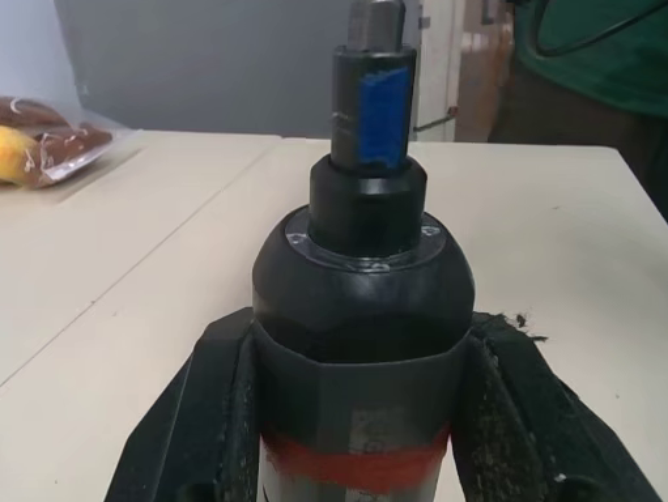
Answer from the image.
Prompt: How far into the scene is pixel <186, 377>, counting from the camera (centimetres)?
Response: 6.9

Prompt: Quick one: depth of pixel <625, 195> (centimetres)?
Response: 45.8

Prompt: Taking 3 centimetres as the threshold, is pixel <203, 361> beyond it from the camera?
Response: Yes.

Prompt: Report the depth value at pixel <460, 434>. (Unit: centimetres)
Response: 8.3

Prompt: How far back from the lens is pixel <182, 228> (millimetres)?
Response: 422

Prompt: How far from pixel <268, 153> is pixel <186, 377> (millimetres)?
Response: 523

